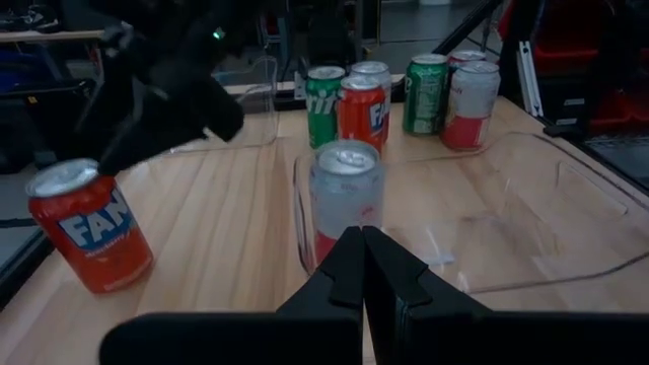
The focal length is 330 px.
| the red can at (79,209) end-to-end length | 130 millimeters |
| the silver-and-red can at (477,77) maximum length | 130 millimeters |
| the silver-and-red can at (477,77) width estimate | 64 millimeters |
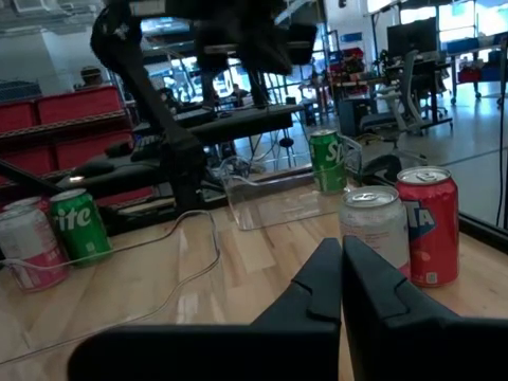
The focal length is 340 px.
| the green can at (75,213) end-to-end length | 128 millimeters |
